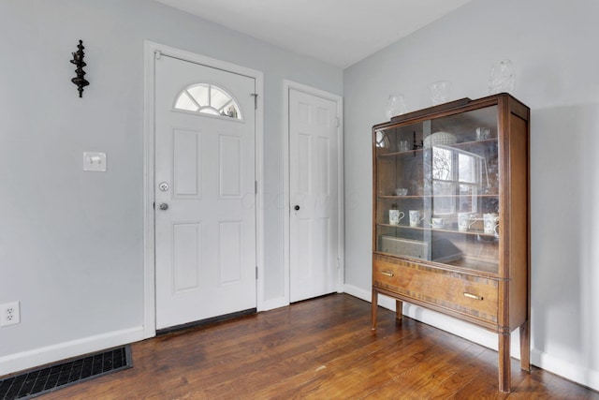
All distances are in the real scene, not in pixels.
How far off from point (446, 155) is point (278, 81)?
1609 mm

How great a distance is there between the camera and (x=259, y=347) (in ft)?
6.55

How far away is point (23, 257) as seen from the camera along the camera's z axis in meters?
1.73

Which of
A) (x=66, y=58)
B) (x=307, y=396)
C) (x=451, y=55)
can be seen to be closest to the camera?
(x=307, y=396)

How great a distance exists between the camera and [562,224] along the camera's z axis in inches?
66.2

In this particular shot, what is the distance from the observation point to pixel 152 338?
210 cm

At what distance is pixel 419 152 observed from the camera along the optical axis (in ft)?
6.86

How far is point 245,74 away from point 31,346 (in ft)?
7.87

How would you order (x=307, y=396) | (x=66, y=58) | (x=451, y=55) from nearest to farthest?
(x=307, y=396)
(x=66, y=58)
(x=451, y=55)

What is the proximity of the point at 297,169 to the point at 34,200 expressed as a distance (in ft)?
6.30

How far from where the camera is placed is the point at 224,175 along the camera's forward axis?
2.41 m

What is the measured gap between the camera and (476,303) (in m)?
1.68

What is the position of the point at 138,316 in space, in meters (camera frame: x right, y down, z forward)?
(-1.15, 0.83, 2.07)

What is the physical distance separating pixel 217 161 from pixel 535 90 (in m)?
2.22

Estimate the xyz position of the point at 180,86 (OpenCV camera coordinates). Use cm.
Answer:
(-91, -86, 222)

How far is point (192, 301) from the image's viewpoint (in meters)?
2.28

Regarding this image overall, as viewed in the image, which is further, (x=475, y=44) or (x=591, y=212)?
(x=475, y=44)

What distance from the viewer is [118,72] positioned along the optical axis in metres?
1.99

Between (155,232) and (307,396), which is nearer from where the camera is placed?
(307,396)

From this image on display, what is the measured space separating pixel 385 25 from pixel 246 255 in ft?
7.35

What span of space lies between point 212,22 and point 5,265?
7.13ft

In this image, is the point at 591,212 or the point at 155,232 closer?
the point at 591,212

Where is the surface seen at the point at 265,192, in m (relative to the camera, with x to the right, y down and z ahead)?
(-0.31, -0.07, 2.62)
